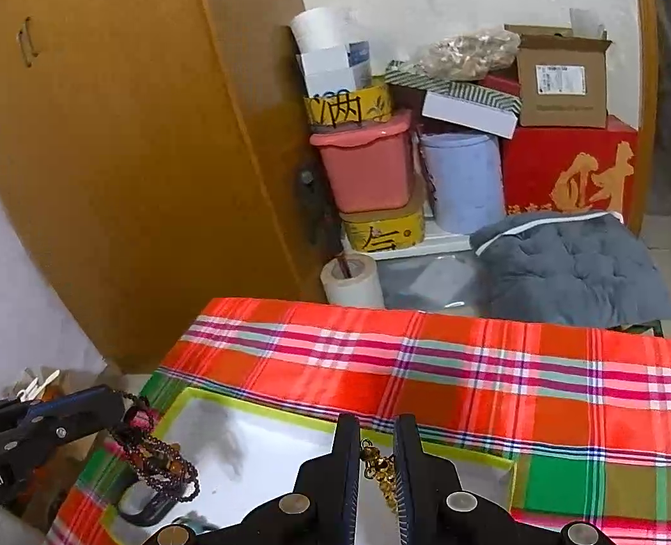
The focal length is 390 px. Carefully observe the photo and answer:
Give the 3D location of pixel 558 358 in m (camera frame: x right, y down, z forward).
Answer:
(0.184, 0.067, 0.283)

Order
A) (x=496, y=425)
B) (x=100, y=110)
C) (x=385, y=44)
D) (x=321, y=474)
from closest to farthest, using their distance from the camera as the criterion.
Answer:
(x=321, y=474) < (x=496, y=425) < (x=100, y=110) < (x=385, y=44)

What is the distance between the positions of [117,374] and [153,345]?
30.9 centimetres

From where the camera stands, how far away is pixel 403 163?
0.877 m

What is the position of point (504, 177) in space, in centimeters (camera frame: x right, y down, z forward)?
(42.1, -25.2, 91.9)

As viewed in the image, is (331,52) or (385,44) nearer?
(331,52)

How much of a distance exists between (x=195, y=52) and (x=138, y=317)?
0.707m

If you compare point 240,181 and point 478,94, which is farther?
point 478,94

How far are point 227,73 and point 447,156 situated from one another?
518 millimetres

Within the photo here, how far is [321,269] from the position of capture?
0.944m

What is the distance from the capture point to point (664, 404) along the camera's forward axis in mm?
213

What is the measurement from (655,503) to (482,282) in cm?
82.0

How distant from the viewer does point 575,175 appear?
87.8 centimetres

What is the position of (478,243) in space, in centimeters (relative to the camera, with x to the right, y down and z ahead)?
(33.2, -7.3, 88.2)

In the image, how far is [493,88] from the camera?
0.782 meters

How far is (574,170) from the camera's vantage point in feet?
2.863

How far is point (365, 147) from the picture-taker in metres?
0.835

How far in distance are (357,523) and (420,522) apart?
18.8cm

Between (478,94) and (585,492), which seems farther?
(478,94)

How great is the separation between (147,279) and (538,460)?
2.902 feet

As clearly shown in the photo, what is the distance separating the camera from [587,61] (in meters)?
0.708

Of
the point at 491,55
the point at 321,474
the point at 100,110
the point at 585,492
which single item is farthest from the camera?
the point at 491,55

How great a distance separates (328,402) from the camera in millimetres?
315
